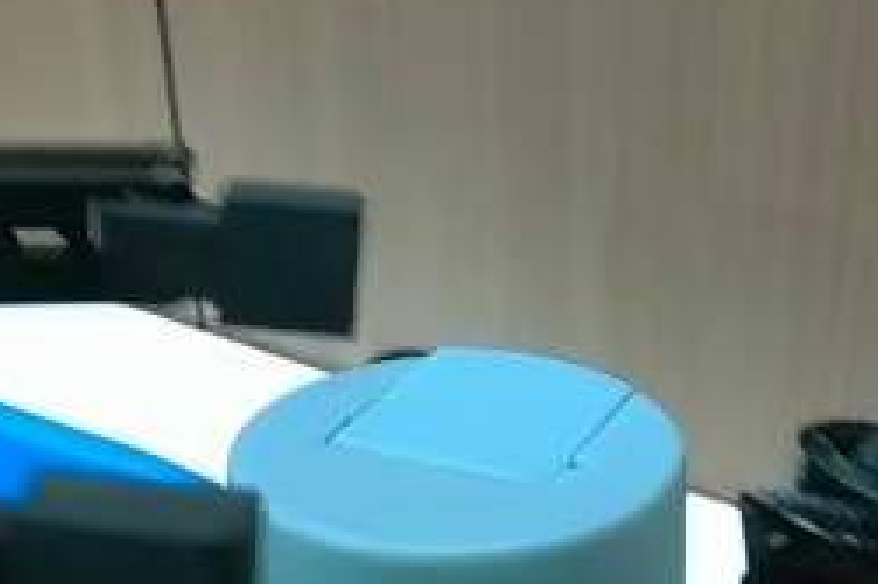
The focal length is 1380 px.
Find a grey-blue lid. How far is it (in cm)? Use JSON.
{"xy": [473, 564], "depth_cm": 11.6}
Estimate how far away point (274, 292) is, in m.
0.18
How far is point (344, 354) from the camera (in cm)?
67.7
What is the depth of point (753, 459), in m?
0.57
